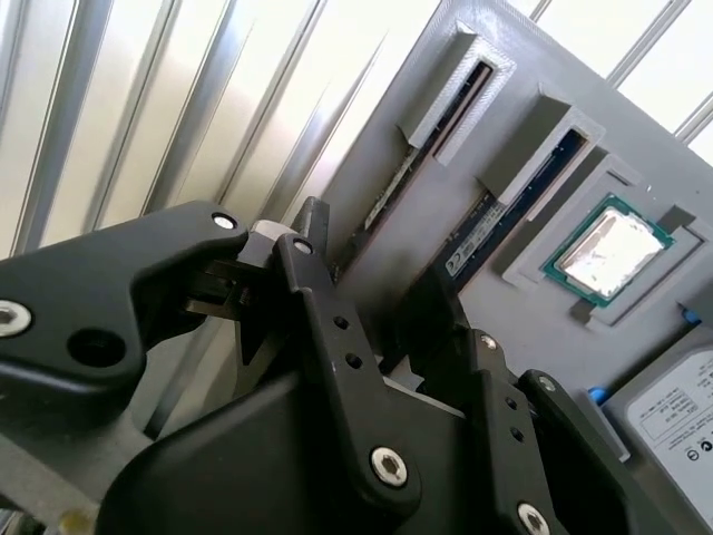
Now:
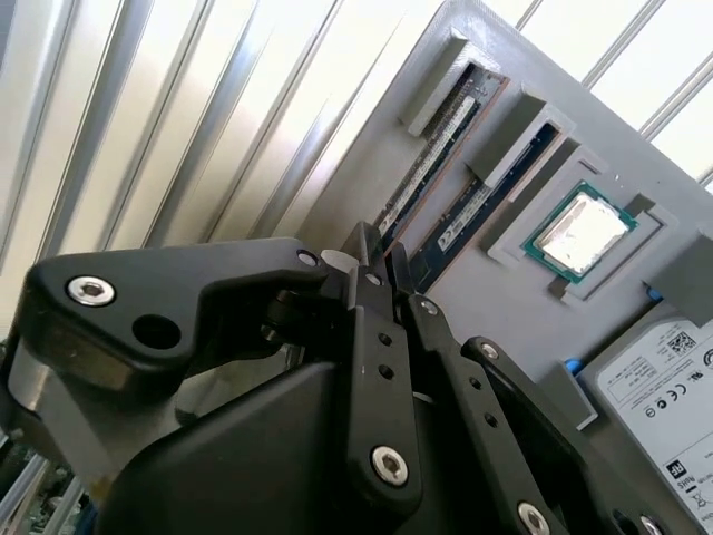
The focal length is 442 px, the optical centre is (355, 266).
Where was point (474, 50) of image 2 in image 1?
[484, 46]
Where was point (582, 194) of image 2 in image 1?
[610, 209]
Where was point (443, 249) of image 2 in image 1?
[453, 274]
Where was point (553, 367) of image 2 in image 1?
[578, 395]
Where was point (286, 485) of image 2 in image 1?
on the gripper
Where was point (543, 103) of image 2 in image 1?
[567, 106]
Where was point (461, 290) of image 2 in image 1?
[473, 315]
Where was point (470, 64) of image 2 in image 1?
[480, 62]
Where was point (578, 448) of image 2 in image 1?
on the gripper
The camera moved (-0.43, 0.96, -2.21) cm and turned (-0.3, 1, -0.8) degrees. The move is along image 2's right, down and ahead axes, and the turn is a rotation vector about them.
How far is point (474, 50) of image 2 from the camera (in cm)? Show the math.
In image 1: (484, 46)
Lens distortion: small
Without the rotation = (484, 46) rotated by (0.3, -1, 0.8) degrees = (479, 46)
Parallax in x = 479 - 474 = 5 px, too small to triangulate
Depth by eye ~ 14.3 cm
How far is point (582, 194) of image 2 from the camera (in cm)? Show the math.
In image 1: (610, 209)
Lens distortion: small
Without the rotation = (610, 209) rotated by (0.3, -1, 0.8) degrees = (601, 211)
Parallax in x = 601 - 582 = 19 px
Pixels from centre = 601 - 355 = 246 px
Depth = (focal length * move right - pixels from centre * move ahead) / parallax = (442 * (-0.43) - 246 * (-2.21)) / 19 = (-190.06 - (-543.66)) / 19 = 353.6 / 19 = 18.6 cm
